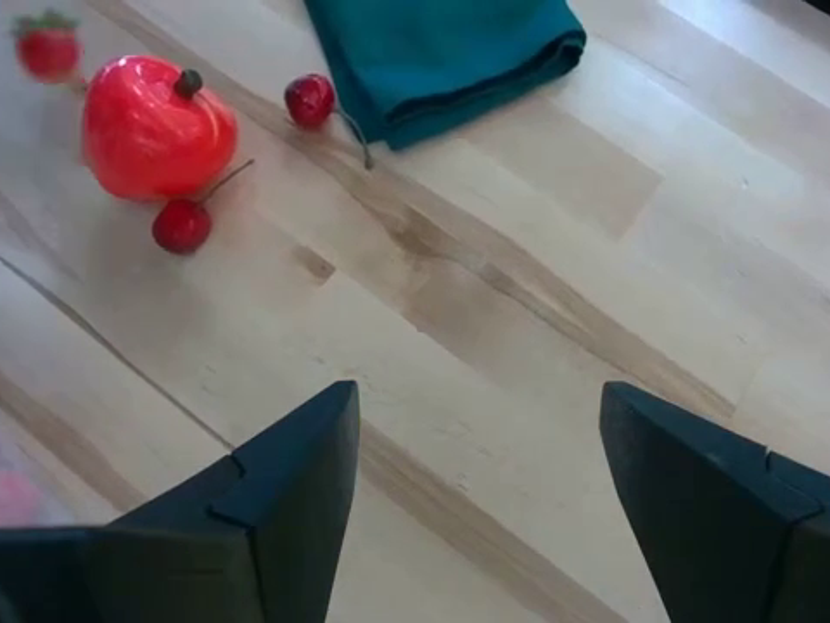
Does the gripper lie to the left of the cherry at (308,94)? Return a boolean.
Answer:
False
In a straight line, is the teal cloth at (434,59) more than 40 cm from where the gripper's fingertips are? Return a boolean.
Answer:
False
To get to the cherry, must the red fruit at (158,122) move right or left in the picture?
Answer:
right
